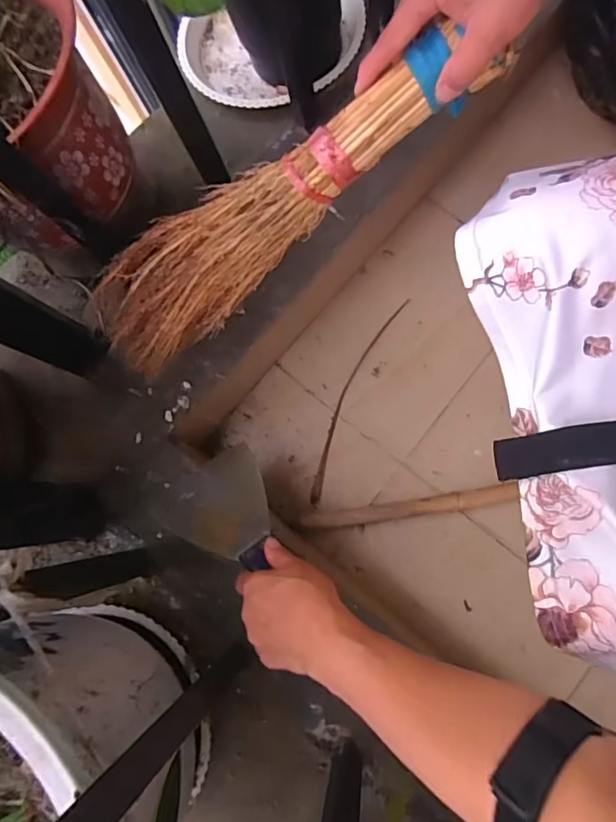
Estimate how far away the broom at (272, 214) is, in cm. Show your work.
Edge pixels: (104, 331), (461, 33)
True size ≈ 36.4 cm
Apparent size = √((461 - 104)² + (331 - 33)²) = 465 px
Focal length ≈ 530 px
Distance from the camera = focal length · true size / apparent size = 530 · 36.4 / 465 = 41.5 cm
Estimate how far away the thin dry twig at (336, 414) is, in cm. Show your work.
Edge pixels: (404, 300), (312, 507)
True size ≈ 28.2 cm
Apparent size = √((404 - 312)² + (507 - 300)²) = 227 px
Distance from the camera = focal length · true size / apparent size = 530 · 28.2 / 227 = 65.8 cm
